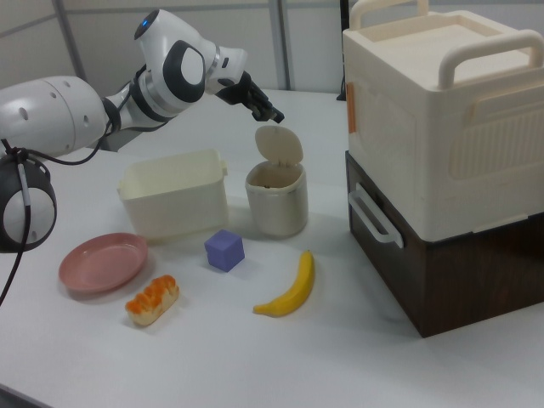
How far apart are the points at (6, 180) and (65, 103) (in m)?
0.149
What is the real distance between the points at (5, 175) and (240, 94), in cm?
53.0
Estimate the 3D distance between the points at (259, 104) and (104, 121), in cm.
39.6
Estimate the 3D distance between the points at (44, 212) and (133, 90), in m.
0.372
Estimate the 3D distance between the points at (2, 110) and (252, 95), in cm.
52.5
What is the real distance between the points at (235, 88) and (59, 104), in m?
0.405
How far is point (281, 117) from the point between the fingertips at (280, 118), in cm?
1.8
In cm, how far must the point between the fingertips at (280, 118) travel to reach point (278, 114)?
2.1
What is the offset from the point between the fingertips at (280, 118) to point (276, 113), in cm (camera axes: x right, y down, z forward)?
-1.0, -0.7, -2.4
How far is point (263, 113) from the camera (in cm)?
105.0
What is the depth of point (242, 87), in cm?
102.8
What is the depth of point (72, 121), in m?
0.702
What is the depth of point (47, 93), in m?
0.684
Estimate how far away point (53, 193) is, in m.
0.651
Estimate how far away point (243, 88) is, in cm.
102.9
